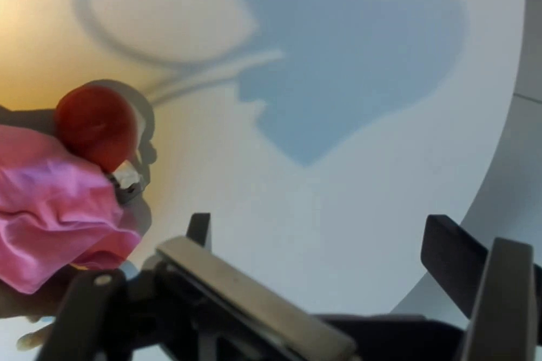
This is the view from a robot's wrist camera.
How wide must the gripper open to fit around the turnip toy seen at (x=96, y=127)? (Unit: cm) Approximately 7.8 cm.
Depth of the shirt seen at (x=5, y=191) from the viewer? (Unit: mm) Roughly 346 mm.
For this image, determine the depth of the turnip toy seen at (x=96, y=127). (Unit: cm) 34.2 cm or so.
